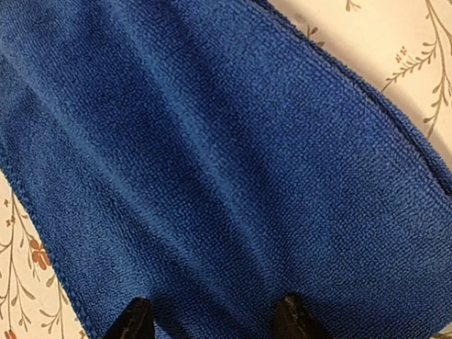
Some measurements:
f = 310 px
Query: In this image, is the blue towel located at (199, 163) less than 4.5in from the tips of the fingers?
Result: yes
